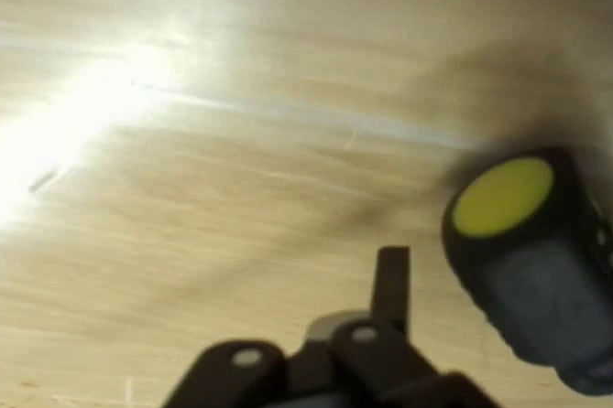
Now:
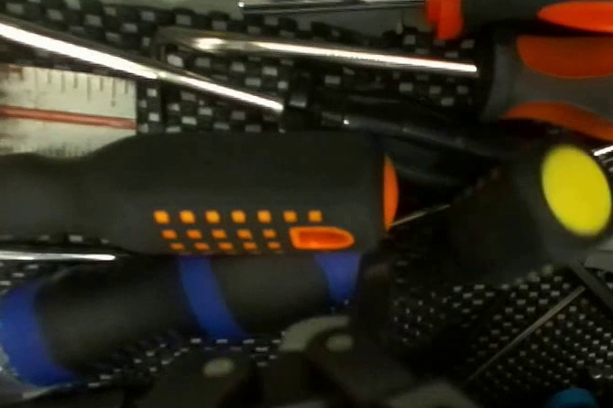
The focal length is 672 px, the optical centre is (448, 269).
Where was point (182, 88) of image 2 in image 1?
out of view
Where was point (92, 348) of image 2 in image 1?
out of view
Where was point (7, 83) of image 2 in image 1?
out of view
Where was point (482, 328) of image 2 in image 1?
out of view
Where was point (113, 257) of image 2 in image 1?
out of view
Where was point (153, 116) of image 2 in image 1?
out of view
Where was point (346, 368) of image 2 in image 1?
on the gripper
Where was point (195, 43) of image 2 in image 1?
out of view
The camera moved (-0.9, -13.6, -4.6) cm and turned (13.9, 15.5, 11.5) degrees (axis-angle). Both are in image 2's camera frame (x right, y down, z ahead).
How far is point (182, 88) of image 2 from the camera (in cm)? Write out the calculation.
Match in image 1: out of view, so can't triangulate
Depth by eye ≈ 18.9 cm
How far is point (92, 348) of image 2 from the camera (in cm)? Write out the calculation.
Match in image 1: out of view, so can't triangulate
Depth by eye ≈ 19.9 cm
